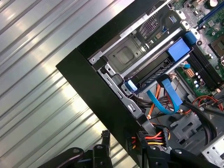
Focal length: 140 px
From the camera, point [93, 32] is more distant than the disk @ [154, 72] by 14 centimeters.
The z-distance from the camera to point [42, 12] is 33 centimeters.
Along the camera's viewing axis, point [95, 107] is 18 centimeters out.
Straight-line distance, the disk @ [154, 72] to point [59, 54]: 25 centimeters.
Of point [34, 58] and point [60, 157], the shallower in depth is point [60, 157].
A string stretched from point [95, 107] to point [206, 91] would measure 30 centimeters.
